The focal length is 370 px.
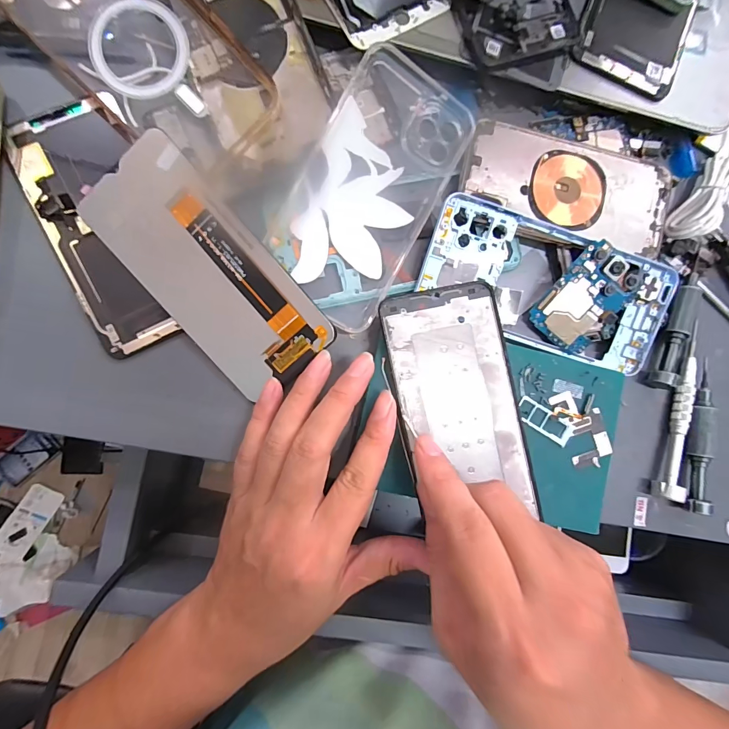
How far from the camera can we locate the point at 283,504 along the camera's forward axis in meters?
0.201

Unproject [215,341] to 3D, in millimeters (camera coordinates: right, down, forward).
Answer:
(-91, -14, 228)

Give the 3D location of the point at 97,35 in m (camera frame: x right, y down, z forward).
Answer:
(-0.155, -0.191, 0.218)

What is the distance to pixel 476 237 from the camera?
0.794ft

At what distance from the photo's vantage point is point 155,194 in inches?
8.49

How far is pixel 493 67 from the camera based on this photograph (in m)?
0.242

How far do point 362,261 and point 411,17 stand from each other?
0.157 meters

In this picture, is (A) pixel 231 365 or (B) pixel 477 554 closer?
(B) pixel 477 554

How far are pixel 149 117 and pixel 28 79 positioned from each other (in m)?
0.074

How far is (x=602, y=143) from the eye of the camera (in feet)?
0.858

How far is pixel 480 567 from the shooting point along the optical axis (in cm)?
16.0

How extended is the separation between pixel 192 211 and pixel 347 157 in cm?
9.9

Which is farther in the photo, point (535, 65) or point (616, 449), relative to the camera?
point (616, 449)

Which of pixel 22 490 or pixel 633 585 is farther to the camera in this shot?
pixel 22 490

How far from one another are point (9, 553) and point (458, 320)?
1136 millimetres

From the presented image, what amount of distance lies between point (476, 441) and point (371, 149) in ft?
0.634

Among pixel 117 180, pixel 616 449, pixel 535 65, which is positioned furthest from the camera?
pixel 616 449

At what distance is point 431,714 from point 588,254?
308 mm

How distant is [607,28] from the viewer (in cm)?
25.2

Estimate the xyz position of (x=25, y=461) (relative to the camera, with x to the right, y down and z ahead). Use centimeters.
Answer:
(-76.9, 21.9, 84.7)

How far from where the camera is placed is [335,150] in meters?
0.230

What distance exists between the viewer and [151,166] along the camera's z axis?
0.213 m

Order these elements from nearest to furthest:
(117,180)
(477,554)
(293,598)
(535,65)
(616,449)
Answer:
(477,554), (293,598), (117,180), (535,65), (616,449)
